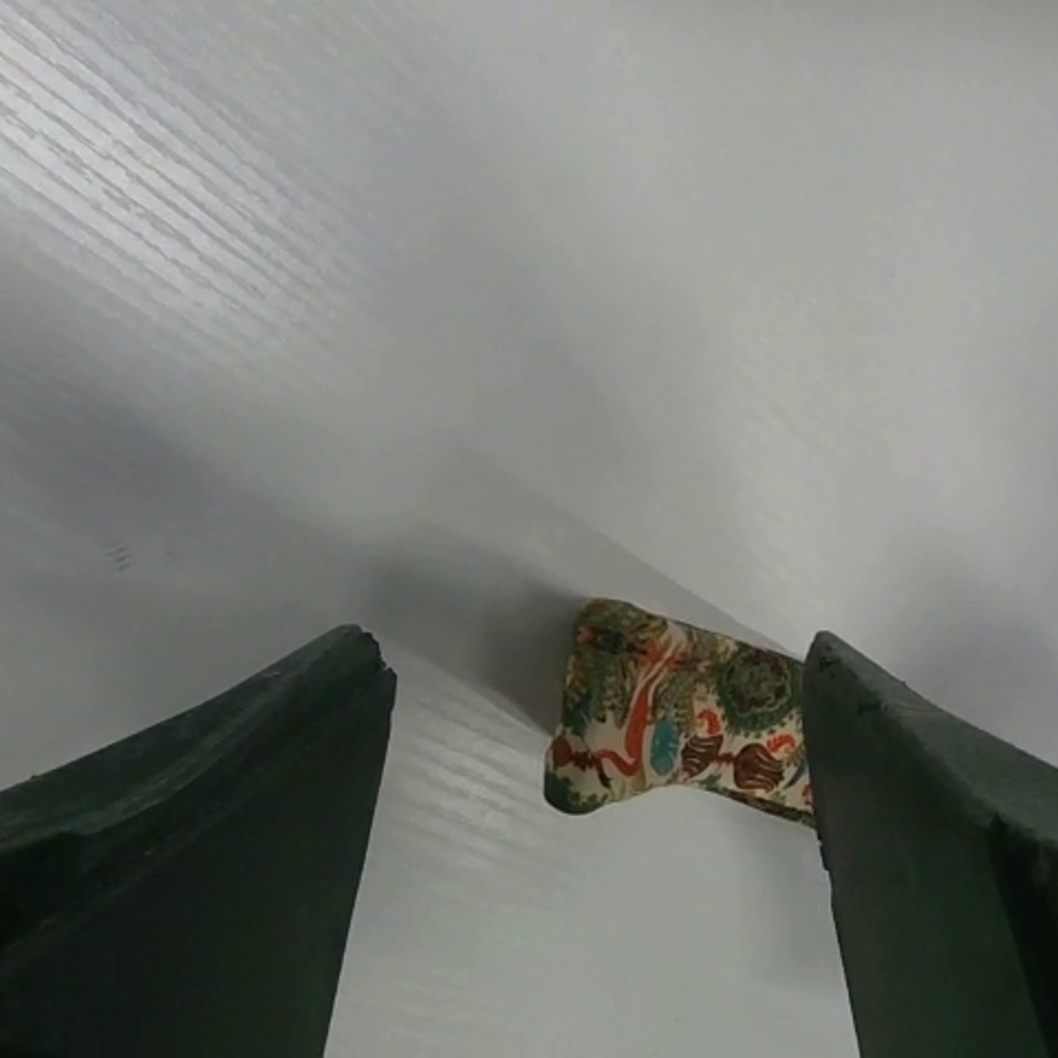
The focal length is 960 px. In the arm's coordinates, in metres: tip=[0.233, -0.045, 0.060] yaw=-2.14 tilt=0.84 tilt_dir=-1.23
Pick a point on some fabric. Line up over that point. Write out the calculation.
Fabric: at (682, 717)
Spot straight below the gripper: (450, 563)
Error right in the image ≈ 0.038 m
Error up in the image ≈ -0.033 m
Image right, in the arm's axes = (cos(yaw), sin(yaw)) = (cos(-2.14), sin(-2.14)) = (-0.539, -0.842)
Image up, in the arm's axes = (-sin(yaw), cos(yaw)) = (0.842, -0.539)
Move = error right × image right + error up × image up = 0.038 × (-0.539, -0.842) + (-0.033) × (0.842, -0.539) = (-0.048, -0.014) m
Goal = tip + move = (0.233, -0.045) + (-0.048, -0.014) = (0.185, -0.059) m
Distance to move = √((-0.048)² + (-0.014)²) = 0.050 m
Lined up before the move (within 0.02 m)? 0.050 ≥ 0.02, so no
